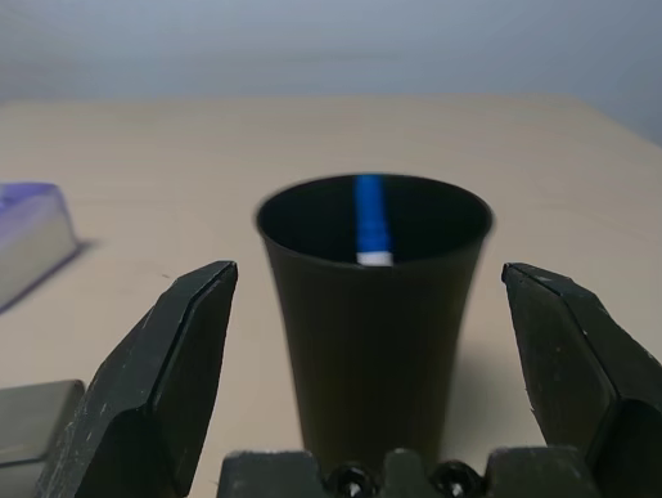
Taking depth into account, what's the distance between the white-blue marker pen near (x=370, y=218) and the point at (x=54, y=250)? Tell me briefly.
Estimated: 29.4 cm.
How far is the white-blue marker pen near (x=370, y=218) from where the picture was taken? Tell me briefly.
Roughly 21.0 cm from the viewpoint.
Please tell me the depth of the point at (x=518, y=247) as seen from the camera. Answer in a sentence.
It's 40.4 cm away.
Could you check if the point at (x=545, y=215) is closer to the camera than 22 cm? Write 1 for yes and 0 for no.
0
